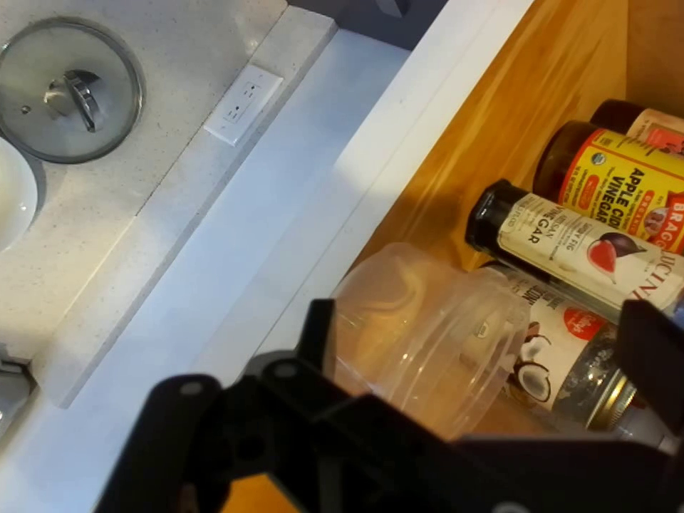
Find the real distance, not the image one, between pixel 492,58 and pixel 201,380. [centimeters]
Around 24.2 cm, point to point.
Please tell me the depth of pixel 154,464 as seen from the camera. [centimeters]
The camera is 8.8 cm from pixel 154,464.
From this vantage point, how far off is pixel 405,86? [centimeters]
The depth is 29.8 cm.
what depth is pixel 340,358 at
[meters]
I'd say 0.253 m.
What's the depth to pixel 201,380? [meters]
0.111 m.
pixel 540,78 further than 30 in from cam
No.
